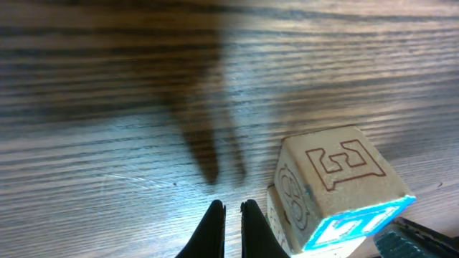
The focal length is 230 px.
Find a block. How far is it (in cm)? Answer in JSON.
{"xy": [345, 193], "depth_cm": 7.0}
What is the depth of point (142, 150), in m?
0.07
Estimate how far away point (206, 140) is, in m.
0.08
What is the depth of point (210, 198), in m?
0.10
